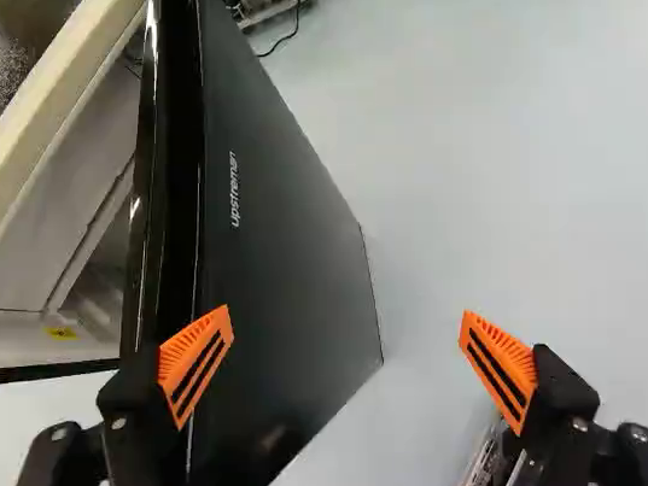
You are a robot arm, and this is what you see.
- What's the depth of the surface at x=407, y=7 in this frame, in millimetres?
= 1208
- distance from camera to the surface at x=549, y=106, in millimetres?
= 909
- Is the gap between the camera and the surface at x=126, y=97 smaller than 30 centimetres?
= no
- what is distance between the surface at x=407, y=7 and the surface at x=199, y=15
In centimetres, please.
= 130.2
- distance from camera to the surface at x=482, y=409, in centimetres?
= 74.7
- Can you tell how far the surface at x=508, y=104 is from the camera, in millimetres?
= 957
